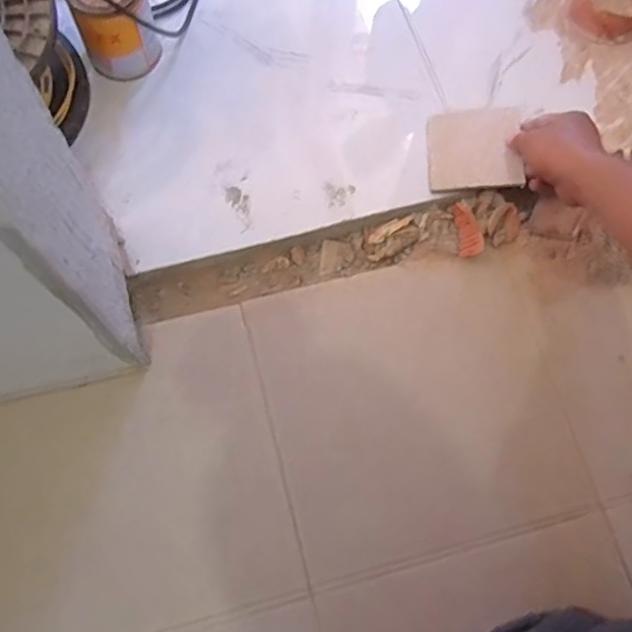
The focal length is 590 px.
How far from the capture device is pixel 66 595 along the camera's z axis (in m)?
0.570

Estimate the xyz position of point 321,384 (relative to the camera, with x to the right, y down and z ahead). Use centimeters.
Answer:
(0.6, 7.2, 63.4)

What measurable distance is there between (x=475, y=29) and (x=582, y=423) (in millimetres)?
495

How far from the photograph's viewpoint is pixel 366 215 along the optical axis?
0.661 meters

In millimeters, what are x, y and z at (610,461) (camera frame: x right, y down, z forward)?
(304, 150, 628)

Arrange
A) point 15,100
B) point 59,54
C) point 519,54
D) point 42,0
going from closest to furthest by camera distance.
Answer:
point 15,100 → point 42,0 → point 59,54 → point 519,54

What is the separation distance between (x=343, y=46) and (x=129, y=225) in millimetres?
350

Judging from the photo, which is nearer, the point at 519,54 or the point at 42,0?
the point at 42,0

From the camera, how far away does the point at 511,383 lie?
643 millimetres

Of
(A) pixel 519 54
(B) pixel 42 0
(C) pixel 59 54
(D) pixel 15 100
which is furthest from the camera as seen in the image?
(A) pixel 519 54

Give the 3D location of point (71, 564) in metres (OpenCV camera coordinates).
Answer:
(-0.236, 0.239, 0.576)

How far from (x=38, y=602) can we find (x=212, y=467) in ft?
0.667

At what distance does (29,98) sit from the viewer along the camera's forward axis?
0.392m

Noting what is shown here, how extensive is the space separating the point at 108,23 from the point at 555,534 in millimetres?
696

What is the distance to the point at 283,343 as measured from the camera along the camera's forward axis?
0.640m

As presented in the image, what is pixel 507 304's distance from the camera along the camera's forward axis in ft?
2.172

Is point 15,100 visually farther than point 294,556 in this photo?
No

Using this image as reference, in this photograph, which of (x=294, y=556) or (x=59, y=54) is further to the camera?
(x=59, y=54)

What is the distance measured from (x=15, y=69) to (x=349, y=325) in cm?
39.8

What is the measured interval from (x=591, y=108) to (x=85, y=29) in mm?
595

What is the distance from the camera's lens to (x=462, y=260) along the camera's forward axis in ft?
2.205

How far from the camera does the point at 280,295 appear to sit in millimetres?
652

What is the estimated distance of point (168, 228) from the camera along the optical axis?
0.644m
